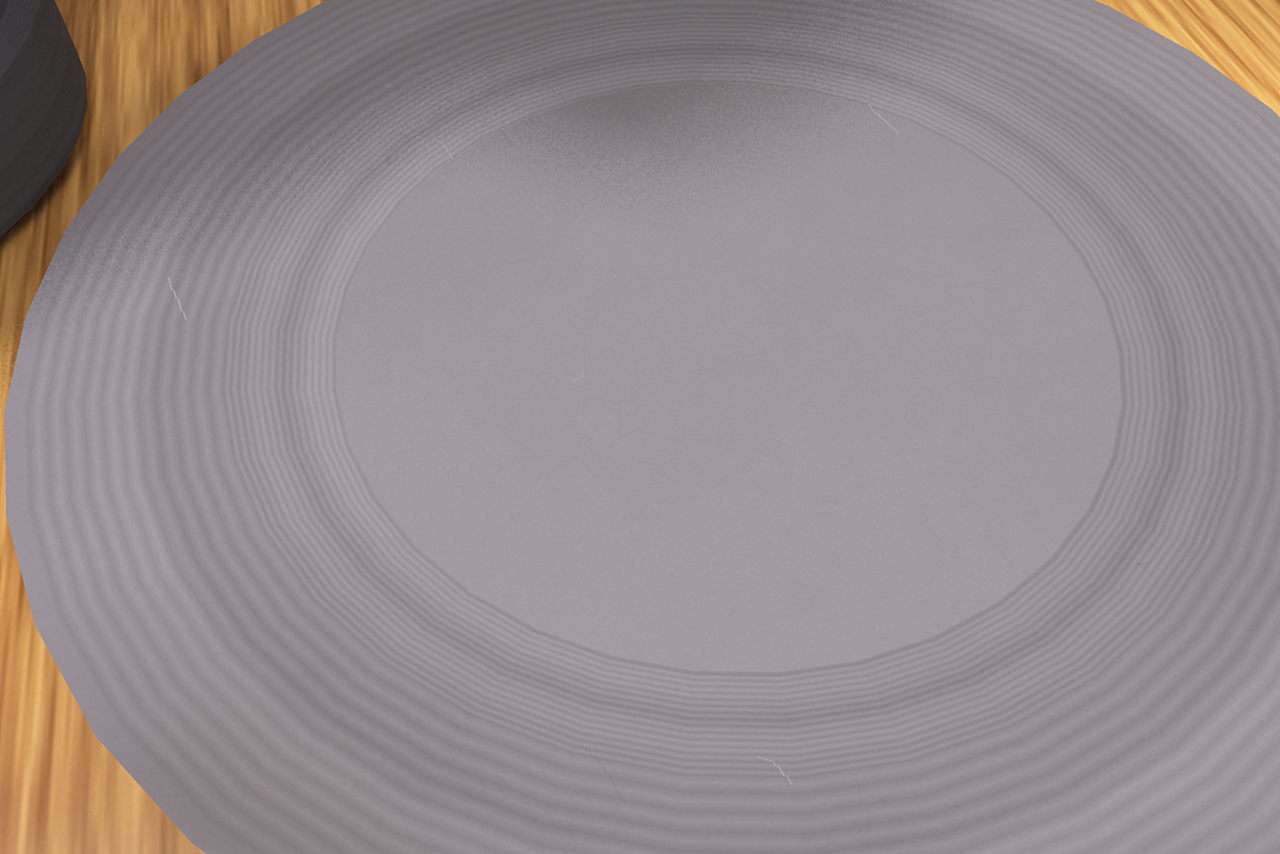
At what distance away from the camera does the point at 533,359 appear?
22.7 cm

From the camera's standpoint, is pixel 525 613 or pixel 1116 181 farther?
pixel 1116 181

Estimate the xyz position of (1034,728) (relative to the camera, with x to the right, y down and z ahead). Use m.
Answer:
(0.058, 0.045, 0.175)

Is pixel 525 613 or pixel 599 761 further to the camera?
pixel 525 613

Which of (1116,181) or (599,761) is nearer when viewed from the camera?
(599,761)

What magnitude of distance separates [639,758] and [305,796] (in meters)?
0.047

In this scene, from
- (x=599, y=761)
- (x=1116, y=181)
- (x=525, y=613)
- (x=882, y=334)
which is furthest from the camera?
(x=1116, y=181)

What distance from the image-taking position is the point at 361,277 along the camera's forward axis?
24.1 centimetres

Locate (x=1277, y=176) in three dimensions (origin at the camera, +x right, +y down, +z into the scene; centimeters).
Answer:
(13.2, -5.2, 24.6)

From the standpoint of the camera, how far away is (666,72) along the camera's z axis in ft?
0.921

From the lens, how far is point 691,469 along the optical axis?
0.694 feet

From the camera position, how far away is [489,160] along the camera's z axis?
263 millimetres

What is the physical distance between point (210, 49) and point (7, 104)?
6.5 centimetres

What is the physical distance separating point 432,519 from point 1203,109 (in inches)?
7.42

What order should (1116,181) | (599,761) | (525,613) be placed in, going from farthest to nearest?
1. (1116,181)
2. (525,613)
3. (599,761)

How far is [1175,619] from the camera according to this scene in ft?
0.611

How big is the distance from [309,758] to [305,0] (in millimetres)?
213

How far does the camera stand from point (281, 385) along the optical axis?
0.220 meters

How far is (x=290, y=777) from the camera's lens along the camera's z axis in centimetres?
16.8

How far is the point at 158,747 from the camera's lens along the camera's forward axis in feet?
0.556

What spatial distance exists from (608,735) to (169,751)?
0.206 feet

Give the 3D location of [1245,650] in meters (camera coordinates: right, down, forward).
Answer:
(0.093, 0.034, 0.181)

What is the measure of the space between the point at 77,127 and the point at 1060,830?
0.805ft
